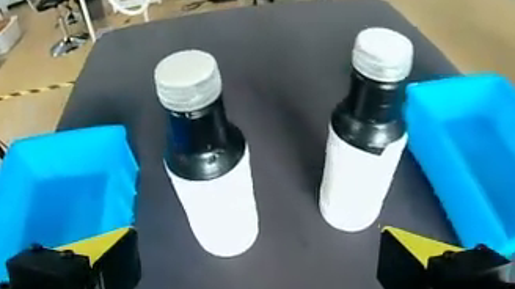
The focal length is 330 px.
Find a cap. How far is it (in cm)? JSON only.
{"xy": [189, 80], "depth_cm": 17.9}
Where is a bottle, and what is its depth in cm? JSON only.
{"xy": [366, 135], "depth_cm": 23.3}
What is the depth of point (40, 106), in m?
1.701
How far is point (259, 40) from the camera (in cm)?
60.9
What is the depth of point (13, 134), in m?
1.523
